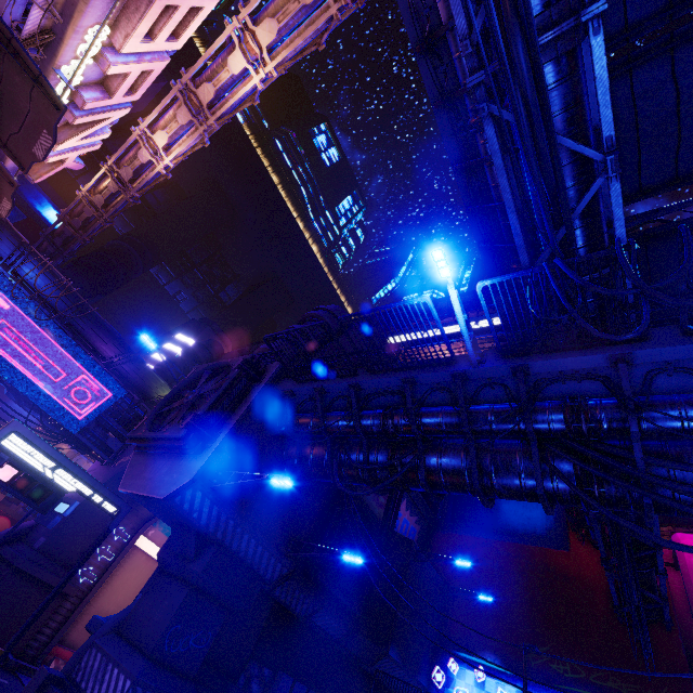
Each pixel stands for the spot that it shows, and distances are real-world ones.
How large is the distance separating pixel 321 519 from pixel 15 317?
23637mm

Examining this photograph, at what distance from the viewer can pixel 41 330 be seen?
2358cm

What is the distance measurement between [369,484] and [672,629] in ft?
63.9

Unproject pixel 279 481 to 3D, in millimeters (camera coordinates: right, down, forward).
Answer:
(-1866, 3778, 9711)

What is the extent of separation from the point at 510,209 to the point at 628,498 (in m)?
6.94

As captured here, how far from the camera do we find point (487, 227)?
12.9 metres

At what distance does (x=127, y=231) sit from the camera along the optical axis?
76.4 meters

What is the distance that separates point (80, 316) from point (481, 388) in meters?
26.4

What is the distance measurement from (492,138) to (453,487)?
29.0 feet

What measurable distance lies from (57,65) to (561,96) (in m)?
17.7

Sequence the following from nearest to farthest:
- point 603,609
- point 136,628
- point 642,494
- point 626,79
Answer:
point 642,494 < point 626,79 < point 136,628 < point 603,609

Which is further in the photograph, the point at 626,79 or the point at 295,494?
the point at 295,494

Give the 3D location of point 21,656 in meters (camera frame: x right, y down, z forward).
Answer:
(-19.57, 18.66, 20.84)

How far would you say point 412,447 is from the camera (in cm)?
1065

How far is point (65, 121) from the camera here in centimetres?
1753

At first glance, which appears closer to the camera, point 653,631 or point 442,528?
point 653,631

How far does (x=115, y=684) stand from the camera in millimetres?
9406

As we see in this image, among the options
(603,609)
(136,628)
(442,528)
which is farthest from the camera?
(442,528)

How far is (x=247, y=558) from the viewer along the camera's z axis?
12.3 meters

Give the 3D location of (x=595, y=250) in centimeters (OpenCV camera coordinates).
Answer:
(589, -227, 822)

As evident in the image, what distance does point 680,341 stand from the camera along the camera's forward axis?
6.87m

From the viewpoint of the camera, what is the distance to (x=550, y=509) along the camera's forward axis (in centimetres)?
863

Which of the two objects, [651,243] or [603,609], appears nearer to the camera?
[651,243]
